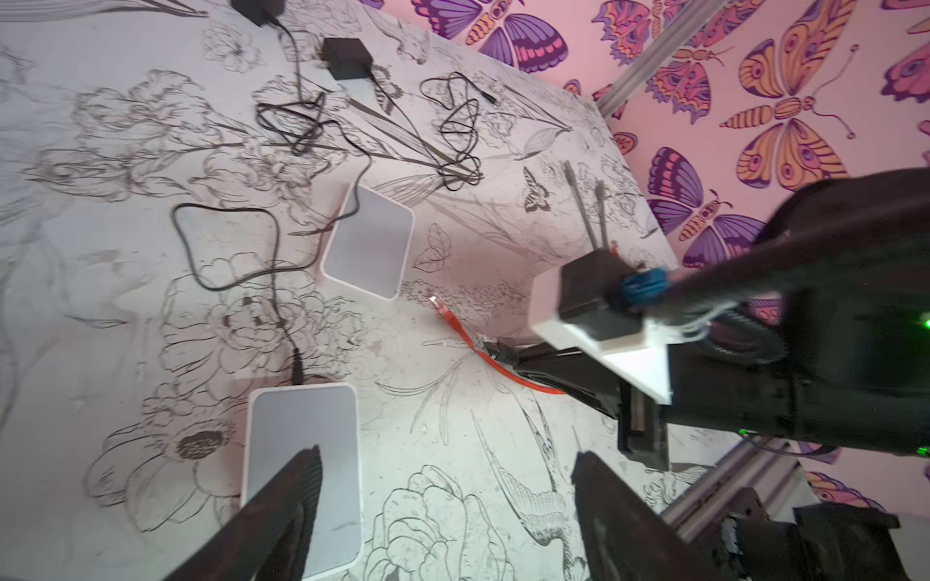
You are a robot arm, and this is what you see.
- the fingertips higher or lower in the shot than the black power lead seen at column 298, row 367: lower
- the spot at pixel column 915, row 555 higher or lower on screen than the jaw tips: lower
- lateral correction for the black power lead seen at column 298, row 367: left
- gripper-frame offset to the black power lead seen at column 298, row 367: 105 mm to the left, 70 mm down and 127 mm forward
